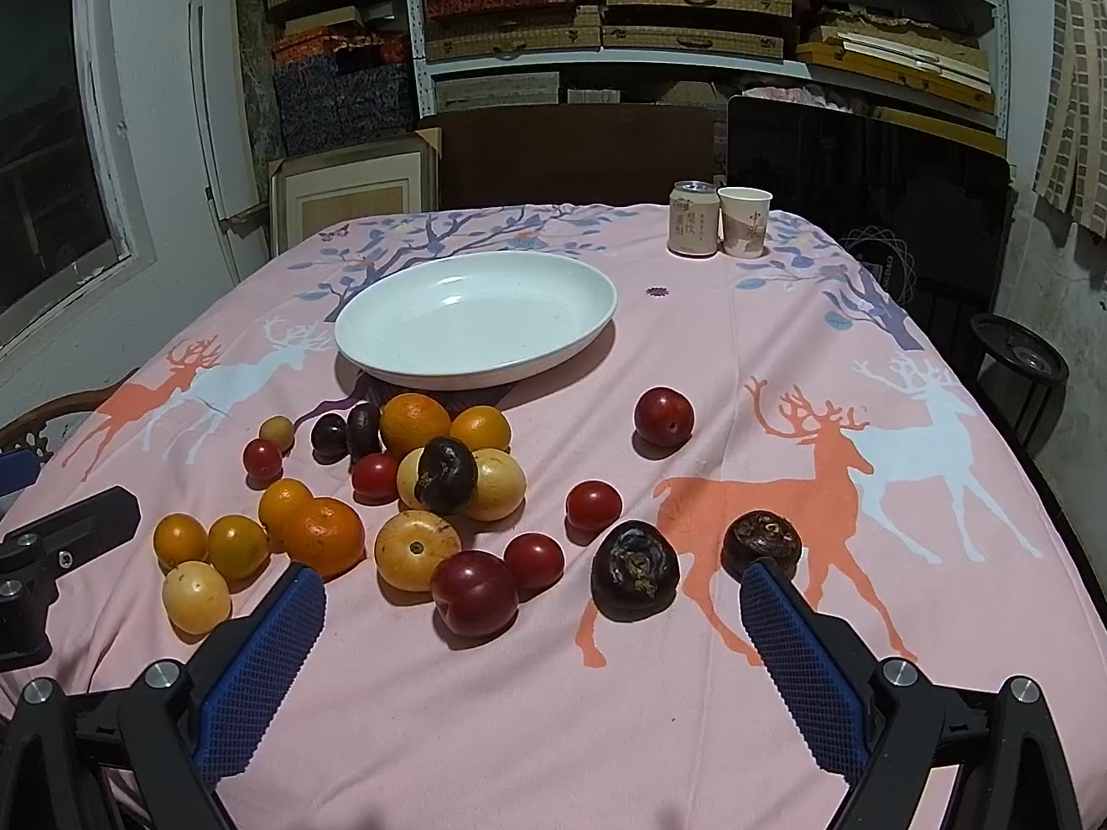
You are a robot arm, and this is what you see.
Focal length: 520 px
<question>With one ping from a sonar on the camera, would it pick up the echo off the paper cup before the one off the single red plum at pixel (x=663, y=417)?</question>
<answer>no</answer>
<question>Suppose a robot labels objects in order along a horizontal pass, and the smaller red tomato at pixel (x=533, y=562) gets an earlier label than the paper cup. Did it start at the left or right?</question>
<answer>left</answer>
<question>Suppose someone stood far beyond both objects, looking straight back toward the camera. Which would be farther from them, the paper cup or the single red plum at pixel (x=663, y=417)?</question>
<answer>the single red plum</answer>
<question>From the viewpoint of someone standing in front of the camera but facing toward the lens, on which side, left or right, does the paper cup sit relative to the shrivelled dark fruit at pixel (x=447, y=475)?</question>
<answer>left</answer>
